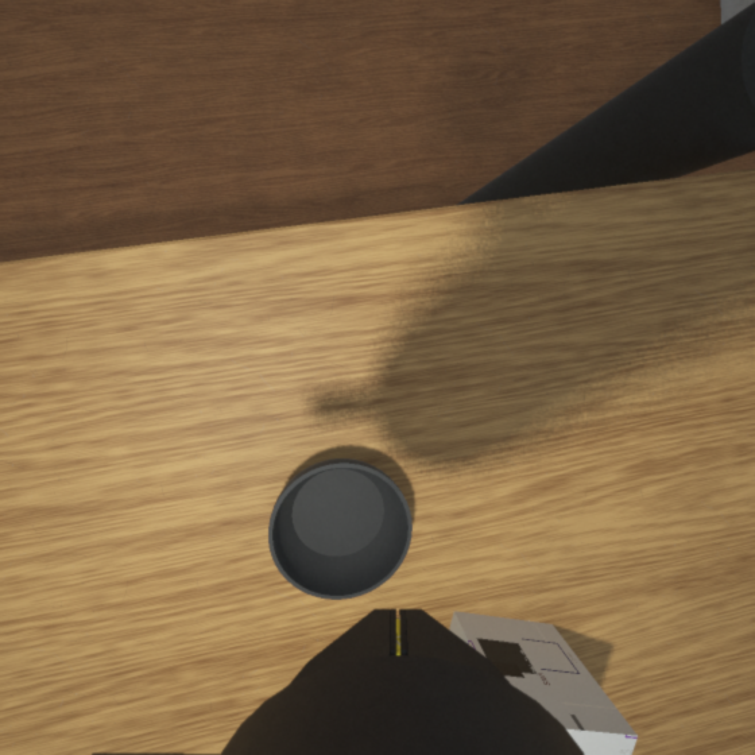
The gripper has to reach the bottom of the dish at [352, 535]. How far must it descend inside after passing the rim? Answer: Roughly 2.8 centimetres
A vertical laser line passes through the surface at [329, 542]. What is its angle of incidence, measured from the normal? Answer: Roughly 0 deg
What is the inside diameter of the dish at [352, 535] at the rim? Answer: Roughly 8.1 centimetres
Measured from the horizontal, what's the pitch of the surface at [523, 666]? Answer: Roughly 90 deg
